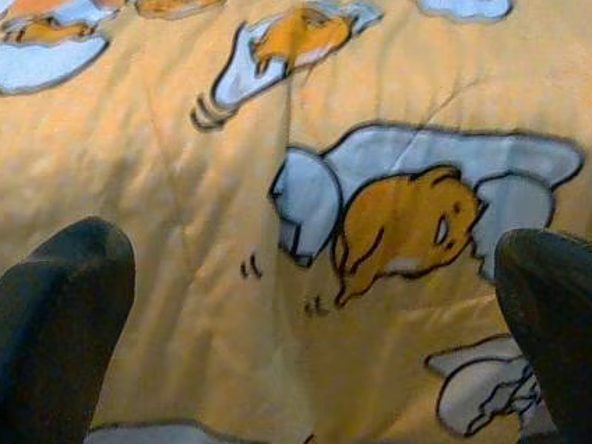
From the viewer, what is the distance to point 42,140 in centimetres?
47.3

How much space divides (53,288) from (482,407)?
0.665 meters

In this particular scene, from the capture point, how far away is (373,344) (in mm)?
585

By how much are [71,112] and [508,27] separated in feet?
1.534

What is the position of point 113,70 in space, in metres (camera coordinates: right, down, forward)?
(-0.177, -0.147, 0.531)

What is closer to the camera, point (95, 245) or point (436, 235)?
point (95, 245)

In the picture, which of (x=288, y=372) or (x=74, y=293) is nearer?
(x=74, y=293)

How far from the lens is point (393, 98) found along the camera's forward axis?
50.6 cm

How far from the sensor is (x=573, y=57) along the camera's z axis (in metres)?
0.577

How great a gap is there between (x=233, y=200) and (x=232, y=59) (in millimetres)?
150

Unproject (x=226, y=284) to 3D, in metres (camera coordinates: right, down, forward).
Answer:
(-0.062, 0.055, 0.505)

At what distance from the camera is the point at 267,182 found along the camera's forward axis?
1.590ft

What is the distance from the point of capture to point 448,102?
1.714 feet

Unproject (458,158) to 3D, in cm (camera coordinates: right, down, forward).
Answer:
(14.8, -5.8, 51.7)

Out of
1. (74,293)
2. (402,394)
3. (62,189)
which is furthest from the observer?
(402,394)

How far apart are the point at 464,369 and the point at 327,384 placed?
153 millimetres

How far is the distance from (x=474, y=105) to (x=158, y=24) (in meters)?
0.355

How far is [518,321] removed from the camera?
3.91 inches

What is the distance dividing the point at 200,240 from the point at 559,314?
42.4 centimetres

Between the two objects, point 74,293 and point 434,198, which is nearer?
point 74,293

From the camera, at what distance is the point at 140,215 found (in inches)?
18.80

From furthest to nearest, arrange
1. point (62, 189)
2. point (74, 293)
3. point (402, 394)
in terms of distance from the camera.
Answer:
point (402, 394) → point (62, 189) → point (74, 293)

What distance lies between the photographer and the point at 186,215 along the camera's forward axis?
1.586 ft
